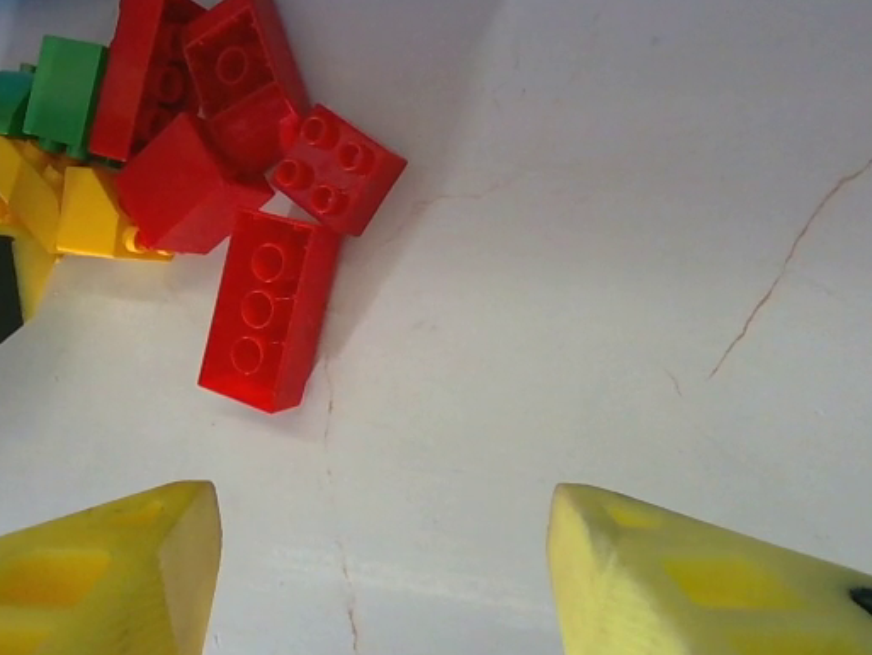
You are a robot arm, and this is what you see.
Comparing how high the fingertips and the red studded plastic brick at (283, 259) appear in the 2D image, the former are lower.
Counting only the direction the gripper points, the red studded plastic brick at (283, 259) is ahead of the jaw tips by 12.9 centimetres.
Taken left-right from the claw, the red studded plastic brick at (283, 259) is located 3.3 centimetres left.
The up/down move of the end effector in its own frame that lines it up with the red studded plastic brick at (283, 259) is 2.2 centimetres down.
